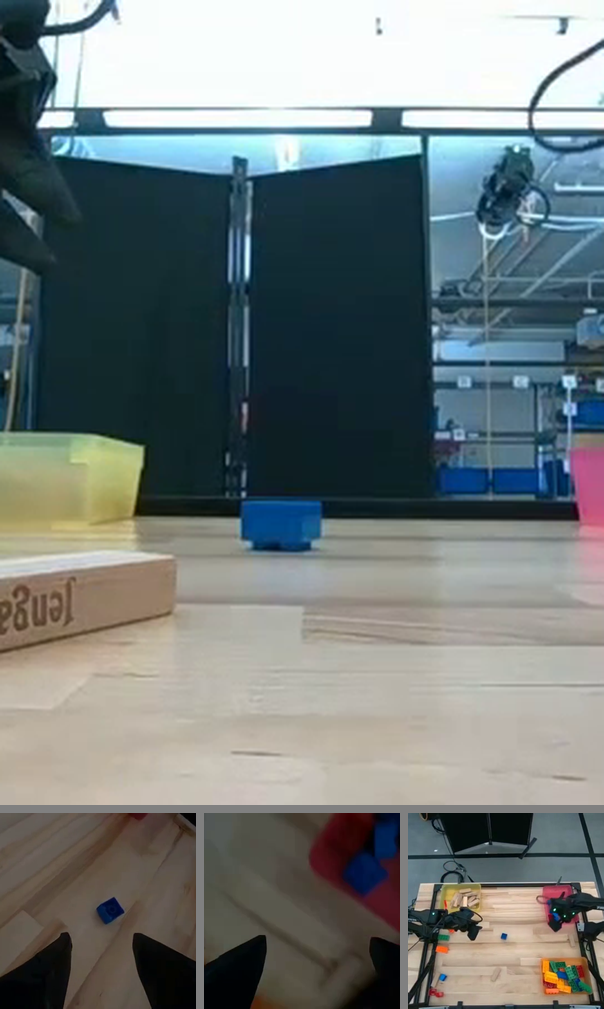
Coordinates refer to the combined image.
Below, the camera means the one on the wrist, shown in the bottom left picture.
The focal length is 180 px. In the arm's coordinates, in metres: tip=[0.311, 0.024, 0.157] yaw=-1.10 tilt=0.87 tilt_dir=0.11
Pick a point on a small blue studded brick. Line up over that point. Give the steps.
Small blue studded brick: at (109, 911)
Going straight down, the gripper lands at: (50, 973)
Gap right in the picture ≈ 0.081 m
Gap up in the picture ≈ 0.096 m
Picture right, in the arm's axes = (cos(yaw), sin(yaw)) = (cos(-1.10), sin(-1.10)) = (0.454, -0.891)
Picture up, in the arm's axes = (-sin(yaw), cos(yaw)) = (0.891, 0.454)
Move = gap right * picture right + gap up * picture up = 0.081 * (0.454, -0.891) + 0.096 * (0.891, 0.454) = (0.122, -0.029) m
Goal = tip + move = (0.311, 0.024) + (0.122, -0.029) = (0.433, -0.005) m
Distance to move = sqrt(0.122^2 + (-0.029)^2) = 0.125 m
Lined up before the move (within 0.02 m)? 0.125 >= 0.02, so no
